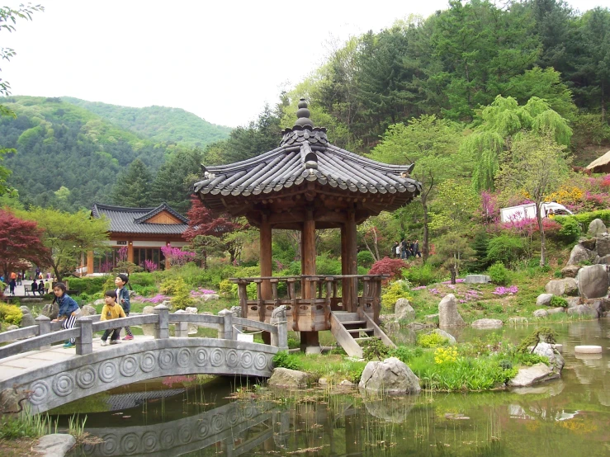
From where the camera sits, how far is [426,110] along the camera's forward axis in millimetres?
43906

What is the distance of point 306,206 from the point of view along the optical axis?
11.2 meters

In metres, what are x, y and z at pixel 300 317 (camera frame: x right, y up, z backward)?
(-0.10, -1.86, -10.94)

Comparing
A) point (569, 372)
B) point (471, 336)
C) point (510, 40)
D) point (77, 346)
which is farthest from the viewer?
point (510, 40)

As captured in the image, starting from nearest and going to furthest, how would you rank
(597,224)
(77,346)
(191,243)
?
(77,346), (597,224), (191,243)

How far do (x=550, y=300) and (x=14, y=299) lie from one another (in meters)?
27.1

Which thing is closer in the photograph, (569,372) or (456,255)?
(569,372)

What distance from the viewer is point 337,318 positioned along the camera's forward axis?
1098 cm

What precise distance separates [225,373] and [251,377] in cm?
118

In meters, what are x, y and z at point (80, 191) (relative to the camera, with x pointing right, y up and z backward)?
(-33.99, 5.56, -79.00)

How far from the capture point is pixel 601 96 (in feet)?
148

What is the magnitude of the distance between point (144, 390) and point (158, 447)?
4154mm

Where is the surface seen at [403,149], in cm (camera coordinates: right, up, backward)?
(564, 452, -2994)

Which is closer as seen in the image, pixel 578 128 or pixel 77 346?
pixel 77 346

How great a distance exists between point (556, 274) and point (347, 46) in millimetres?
36469

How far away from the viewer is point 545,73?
39.9 metres

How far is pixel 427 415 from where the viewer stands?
7.38 metres

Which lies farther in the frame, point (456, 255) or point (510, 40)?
point (510, 40)

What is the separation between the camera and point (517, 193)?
87.0 ft

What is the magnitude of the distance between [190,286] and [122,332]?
1732 centimetres

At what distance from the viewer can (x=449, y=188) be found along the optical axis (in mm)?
26531

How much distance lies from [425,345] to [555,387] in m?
3.24

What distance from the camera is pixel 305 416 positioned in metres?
7.70
